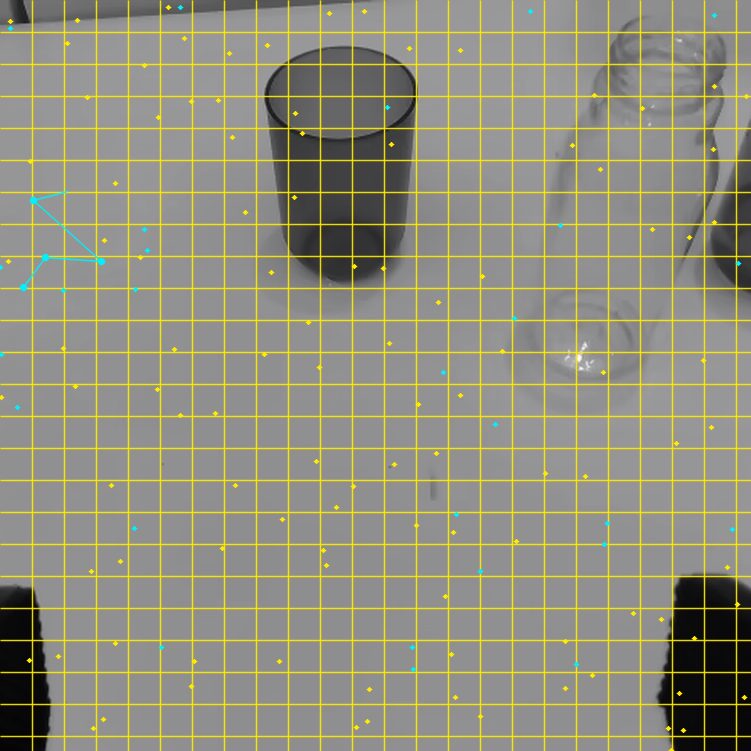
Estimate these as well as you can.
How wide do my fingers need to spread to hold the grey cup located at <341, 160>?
6.3 cm
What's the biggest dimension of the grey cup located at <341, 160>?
11.0 cm
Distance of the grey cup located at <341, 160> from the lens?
41.6 cm
